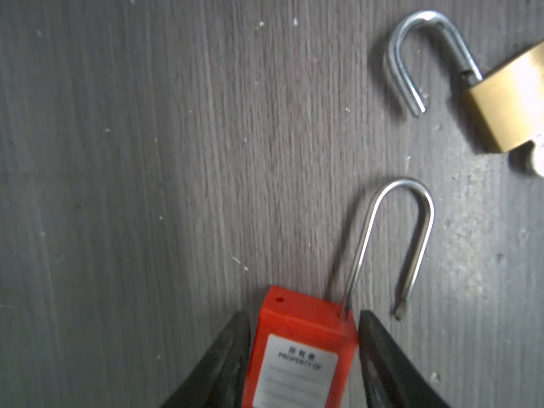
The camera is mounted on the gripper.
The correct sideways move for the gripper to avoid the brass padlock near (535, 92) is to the left.
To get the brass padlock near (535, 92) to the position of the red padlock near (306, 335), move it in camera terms 8.1 centimetres left, 8.2 centimetres down and 0.4 centimetres forward.
